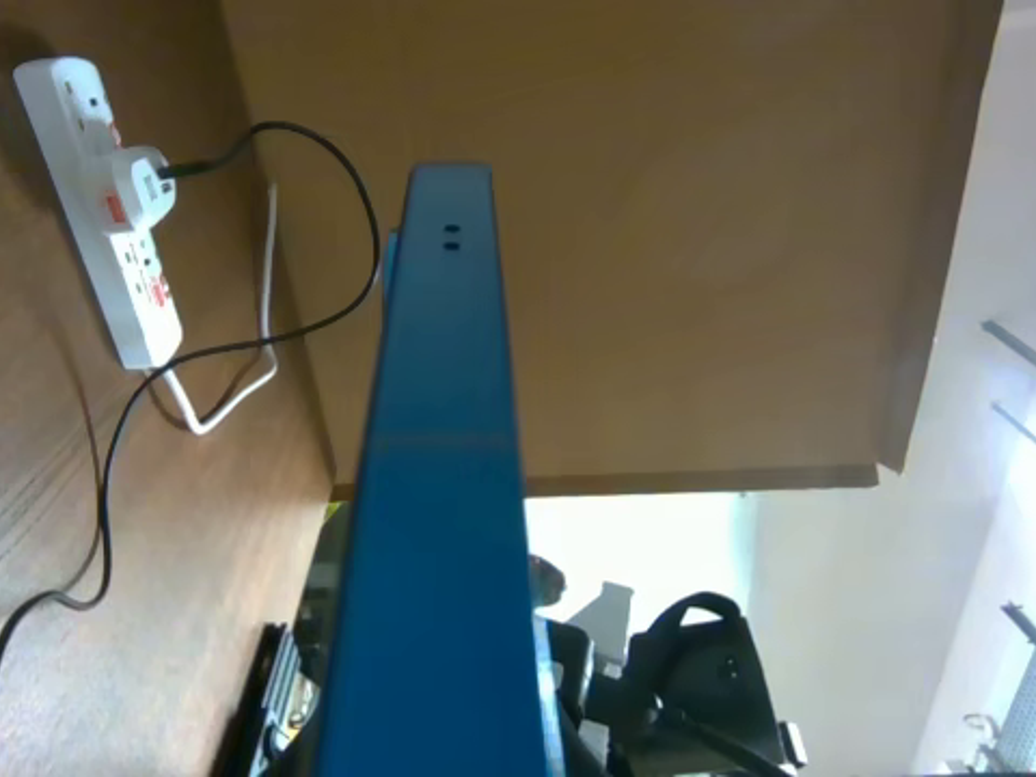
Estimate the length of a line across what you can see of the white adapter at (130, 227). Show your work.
True size ~ 20.5 cm
Endpoints: (66, 59), (176, 347)
Size in pixels = sqrt((176 - 66)**2 + (347 - 59)**2) = 308 px
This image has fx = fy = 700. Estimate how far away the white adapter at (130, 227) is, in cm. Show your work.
Distance = focal length * true size / size in pixels = 700 * 20.5 / 308 = 46.6 cm
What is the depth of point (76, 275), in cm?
46.0
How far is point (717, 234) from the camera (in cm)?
82.4
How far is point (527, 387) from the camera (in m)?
0.945
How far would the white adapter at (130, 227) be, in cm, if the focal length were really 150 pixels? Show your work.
Distance = focal length * true size / size in pixels = 150 * 20.5 / 308 = 10.0 cm
